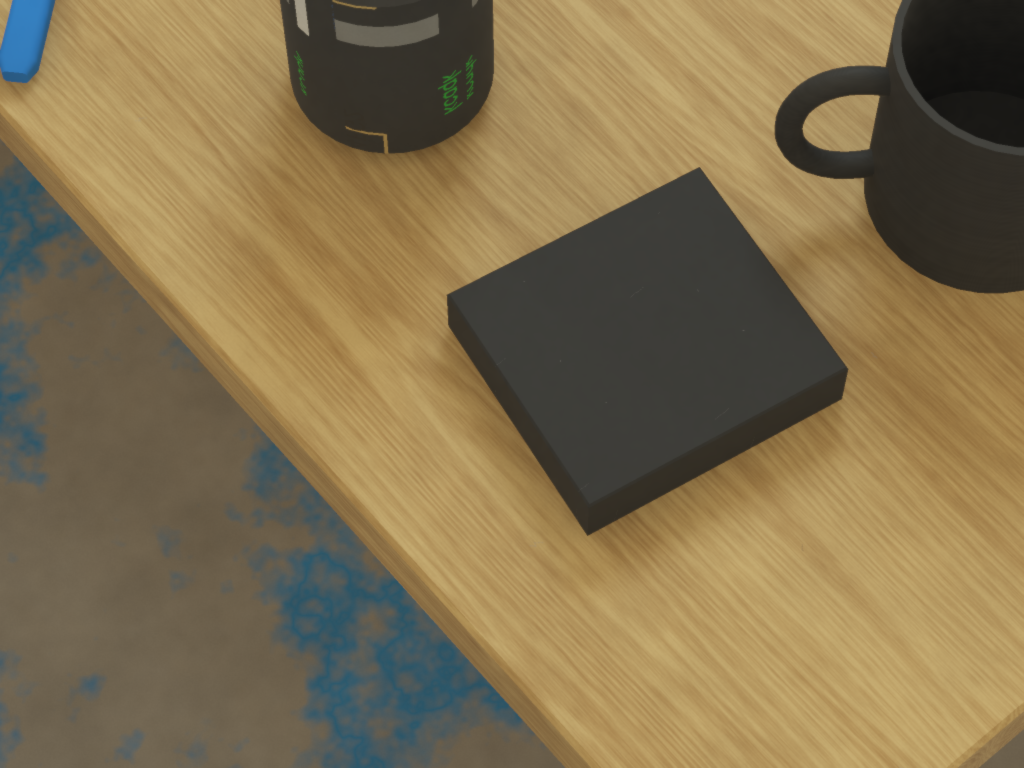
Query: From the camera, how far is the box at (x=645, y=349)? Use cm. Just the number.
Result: 94.7
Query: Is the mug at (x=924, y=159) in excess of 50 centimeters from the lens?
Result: yes
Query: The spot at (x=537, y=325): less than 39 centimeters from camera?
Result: no
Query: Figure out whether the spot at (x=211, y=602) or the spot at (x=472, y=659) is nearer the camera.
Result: spot at (x=472, y=659)
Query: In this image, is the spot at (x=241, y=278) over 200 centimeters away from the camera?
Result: no
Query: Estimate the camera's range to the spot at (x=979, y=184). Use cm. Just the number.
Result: 92.5
